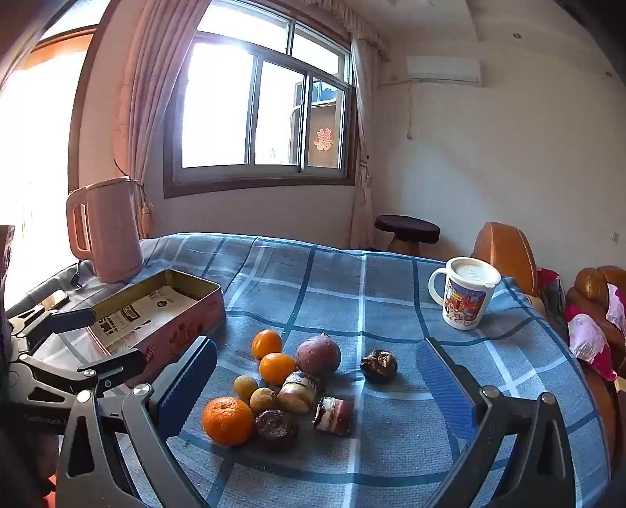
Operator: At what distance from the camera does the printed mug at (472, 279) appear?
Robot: 0.311 m
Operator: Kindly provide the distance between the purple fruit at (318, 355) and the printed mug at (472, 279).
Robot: 0.260 m
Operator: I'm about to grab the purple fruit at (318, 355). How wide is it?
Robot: 0.047 m
